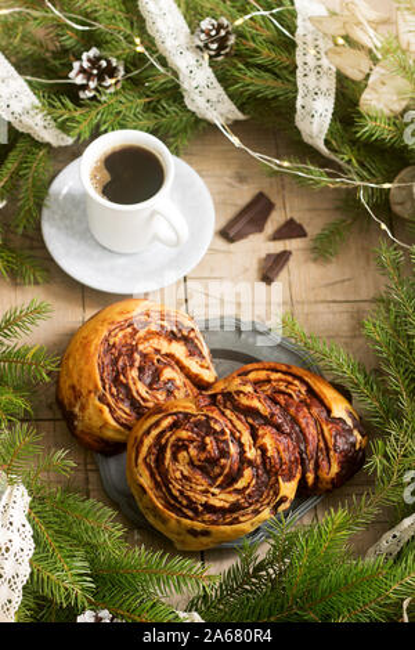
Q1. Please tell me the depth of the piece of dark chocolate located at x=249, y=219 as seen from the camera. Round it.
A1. Roughly 93 cm.

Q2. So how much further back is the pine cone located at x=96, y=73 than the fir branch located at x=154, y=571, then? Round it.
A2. Roughly 14 cm.

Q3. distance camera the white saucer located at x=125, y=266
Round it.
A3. Roughly 89 cm.

